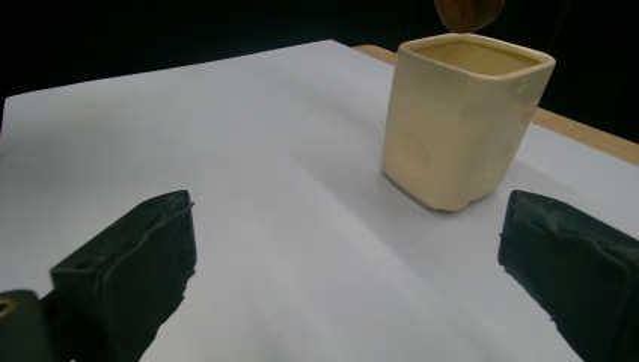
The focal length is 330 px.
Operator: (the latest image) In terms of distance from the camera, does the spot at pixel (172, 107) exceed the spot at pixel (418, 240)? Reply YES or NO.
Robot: YES
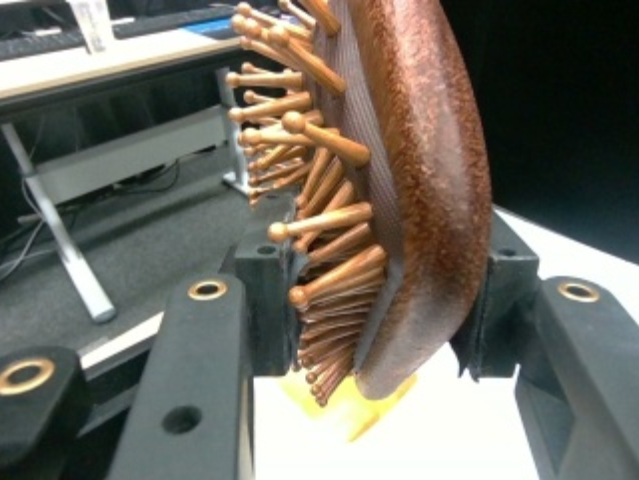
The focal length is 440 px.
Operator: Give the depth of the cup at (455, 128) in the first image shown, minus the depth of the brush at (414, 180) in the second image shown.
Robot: 13.5 centimeters
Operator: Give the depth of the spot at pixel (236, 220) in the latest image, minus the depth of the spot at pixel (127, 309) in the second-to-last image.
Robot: 175.9 centimeters
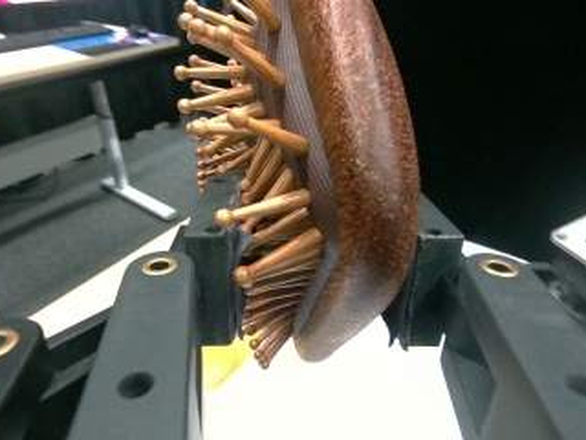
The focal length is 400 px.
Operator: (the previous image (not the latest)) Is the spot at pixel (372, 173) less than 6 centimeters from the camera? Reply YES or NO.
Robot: NO
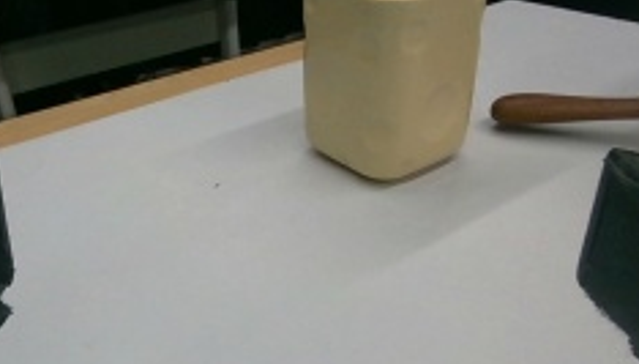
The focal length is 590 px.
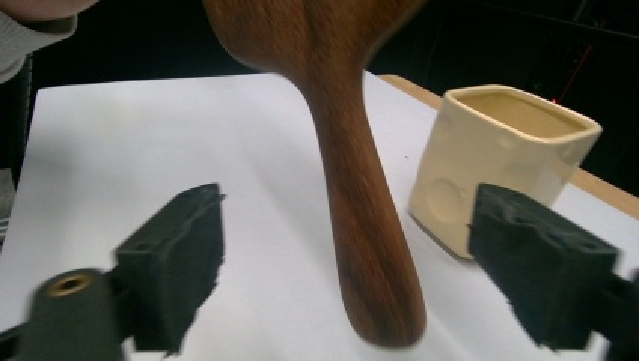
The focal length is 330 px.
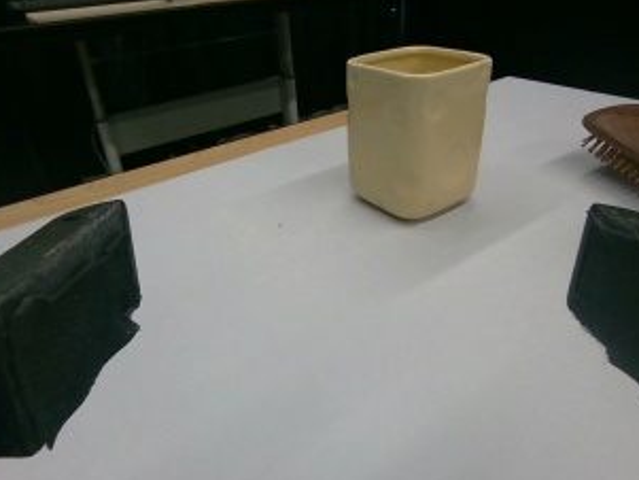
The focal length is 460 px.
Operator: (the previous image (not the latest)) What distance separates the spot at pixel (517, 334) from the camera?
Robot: 20.3 centimeters
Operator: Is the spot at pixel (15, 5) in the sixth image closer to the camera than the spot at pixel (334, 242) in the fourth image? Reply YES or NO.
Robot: NO
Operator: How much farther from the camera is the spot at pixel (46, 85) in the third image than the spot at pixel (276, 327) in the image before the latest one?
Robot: 78.9 centimeters
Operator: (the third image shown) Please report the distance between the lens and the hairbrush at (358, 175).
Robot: 6.8 centimeters
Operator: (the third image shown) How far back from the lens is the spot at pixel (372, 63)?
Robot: 6.8 centimeters
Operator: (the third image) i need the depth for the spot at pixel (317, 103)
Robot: 7.3 centimeters
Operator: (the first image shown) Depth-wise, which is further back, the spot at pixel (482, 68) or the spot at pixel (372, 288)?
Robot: the spot at pixel (482, 68)
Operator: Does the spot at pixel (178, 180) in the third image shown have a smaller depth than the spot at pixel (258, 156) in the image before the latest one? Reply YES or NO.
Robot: NO
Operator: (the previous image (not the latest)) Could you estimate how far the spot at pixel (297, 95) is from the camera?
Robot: 47.8 centimeters
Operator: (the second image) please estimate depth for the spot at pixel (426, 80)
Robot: 6.7 centimeters
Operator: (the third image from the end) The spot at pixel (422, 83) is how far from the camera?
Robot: 32.8 centimeters
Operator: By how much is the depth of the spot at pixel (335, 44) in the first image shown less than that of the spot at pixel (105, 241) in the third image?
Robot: 102.5 centimeters
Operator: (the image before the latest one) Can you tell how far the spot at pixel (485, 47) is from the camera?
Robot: 136.7 centimeters
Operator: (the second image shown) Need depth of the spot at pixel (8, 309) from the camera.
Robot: 148.8 centimeters
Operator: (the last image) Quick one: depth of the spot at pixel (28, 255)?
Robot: 7.1 centimeters
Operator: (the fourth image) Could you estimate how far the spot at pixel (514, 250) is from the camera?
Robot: 30.7 centimeters
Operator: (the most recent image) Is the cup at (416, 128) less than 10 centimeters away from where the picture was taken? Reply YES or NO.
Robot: NO
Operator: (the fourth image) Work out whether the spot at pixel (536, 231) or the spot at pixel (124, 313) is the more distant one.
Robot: the spot at pixel (536, 231)
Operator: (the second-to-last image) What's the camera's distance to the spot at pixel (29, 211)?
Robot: 24.3 centimeters
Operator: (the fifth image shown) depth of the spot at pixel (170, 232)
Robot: 6.7 centimeters
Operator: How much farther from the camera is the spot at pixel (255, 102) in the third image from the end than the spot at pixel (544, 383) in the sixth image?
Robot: 25.1 centimeters
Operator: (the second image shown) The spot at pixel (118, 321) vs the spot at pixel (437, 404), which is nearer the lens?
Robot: the spot at pixel (437, 404)
